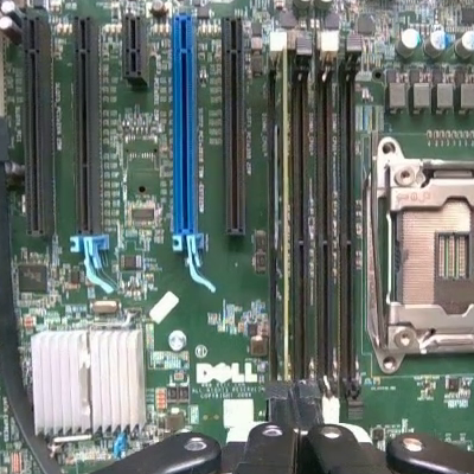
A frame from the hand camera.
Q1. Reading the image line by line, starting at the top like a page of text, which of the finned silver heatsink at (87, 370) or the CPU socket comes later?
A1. The finned silver heatsink.

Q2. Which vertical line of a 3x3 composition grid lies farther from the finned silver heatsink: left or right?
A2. Right.

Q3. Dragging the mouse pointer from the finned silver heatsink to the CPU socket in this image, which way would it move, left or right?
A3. Right.

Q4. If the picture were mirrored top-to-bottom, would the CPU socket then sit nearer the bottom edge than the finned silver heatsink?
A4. Yes.

